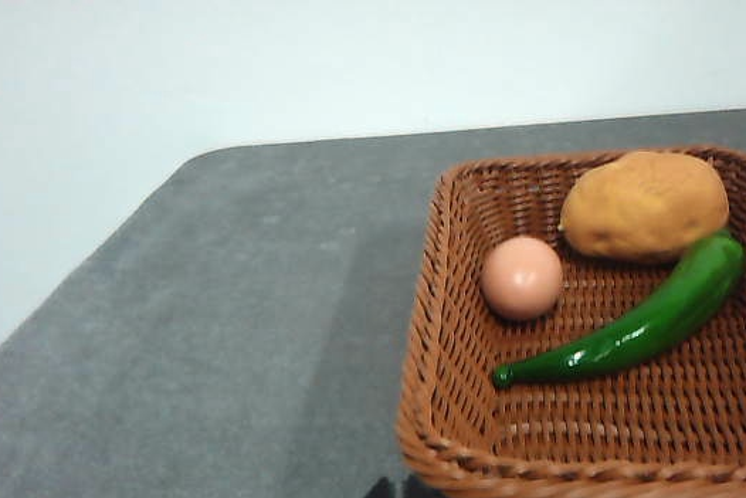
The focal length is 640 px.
width of the small pink-orange fruit @ <522, 277> = 0.043 m.
depth order the orange-yellow fruit @ <644, 205> vs the green pepper @ <637, 319> - farther = The orange-yellow fruit.
estimated depth of the small pink-orange fruit @ <522, 277> = 0.332 m.
